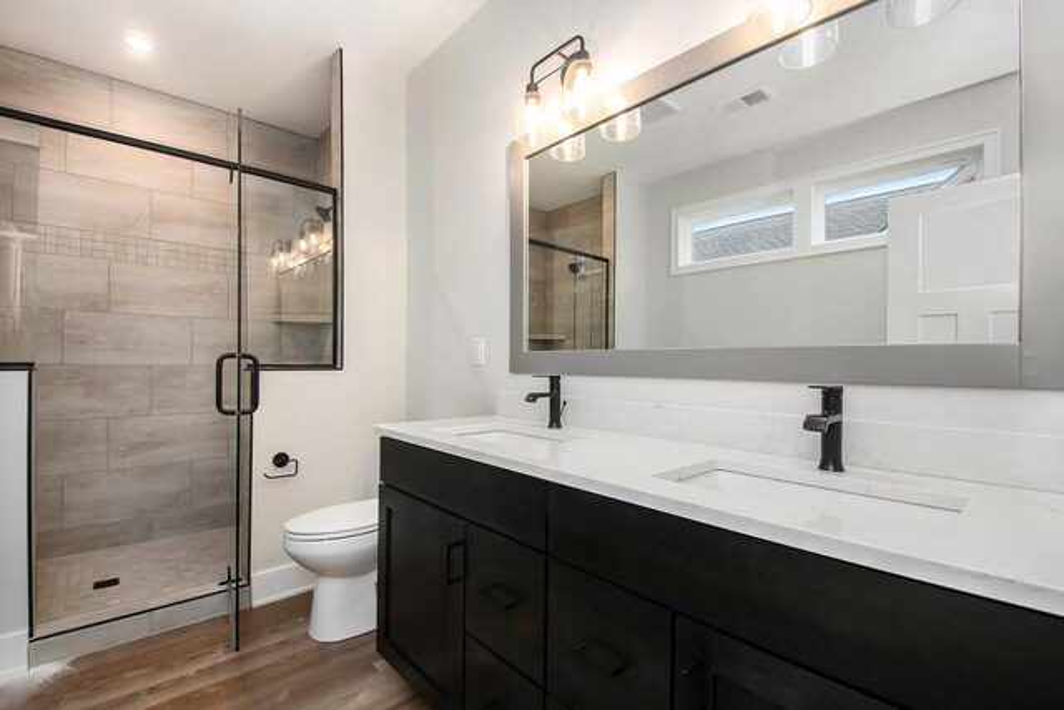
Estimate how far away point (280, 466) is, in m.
2.297
